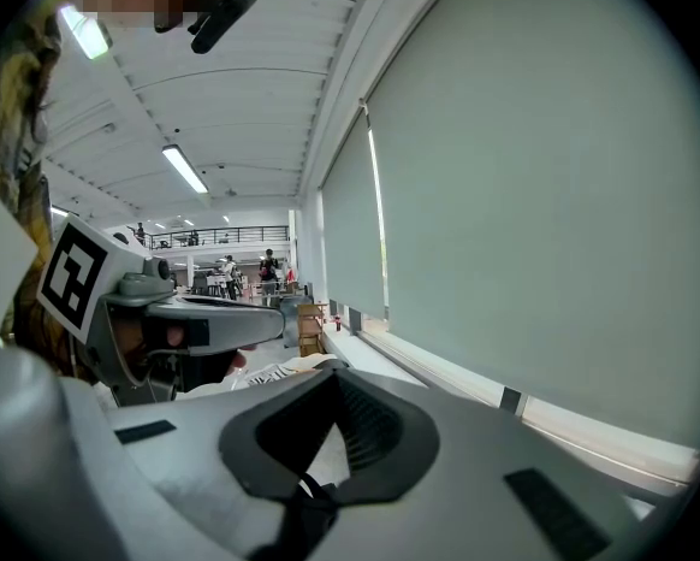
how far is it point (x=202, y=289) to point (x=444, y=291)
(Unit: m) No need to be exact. approximately 5.4 m
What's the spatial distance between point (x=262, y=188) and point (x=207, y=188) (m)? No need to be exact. approximately 1.0 m
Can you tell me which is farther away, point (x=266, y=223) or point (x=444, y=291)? point (x=266, y=223)
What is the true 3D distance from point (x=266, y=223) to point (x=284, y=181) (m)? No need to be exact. approximately 2.7 m
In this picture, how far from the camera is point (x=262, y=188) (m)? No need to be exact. approximately 2.9 m
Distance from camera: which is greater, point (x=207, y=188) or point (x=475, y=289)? point (x=207, y=188)
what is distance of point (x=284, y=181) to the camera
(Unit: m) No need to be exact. approximately 2.8 m
